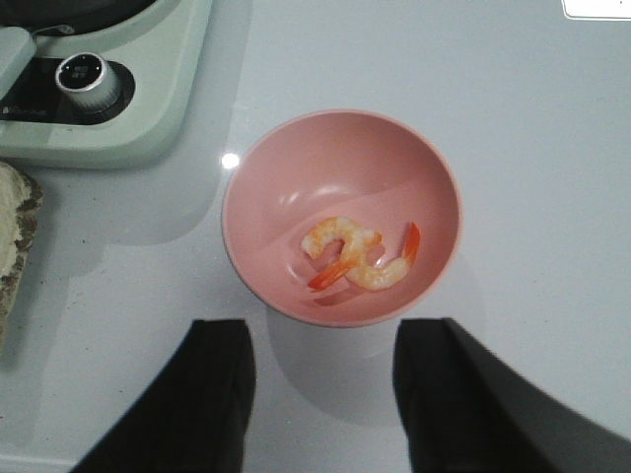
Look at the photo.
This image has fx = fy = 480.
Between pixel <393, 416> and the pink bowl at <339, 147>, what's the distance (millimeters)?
165

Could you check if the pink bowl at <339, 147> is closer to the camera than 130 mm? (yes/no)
no

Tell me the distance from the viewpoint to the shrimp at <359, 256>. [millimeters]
298

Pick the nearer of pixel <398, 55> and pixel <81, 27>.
pixel <81, 27>

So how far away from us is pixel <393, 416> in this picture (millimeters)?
280

